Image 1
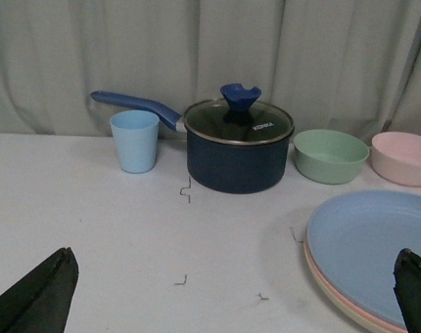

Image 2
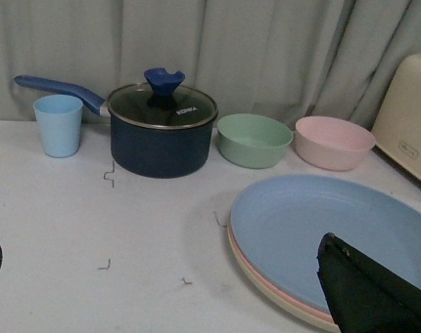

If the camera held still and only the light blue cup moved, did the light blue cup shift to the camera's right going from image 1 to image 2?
no
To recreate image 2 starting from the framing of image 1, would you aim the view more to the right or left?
right
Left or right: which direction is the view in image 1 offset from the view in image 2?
left
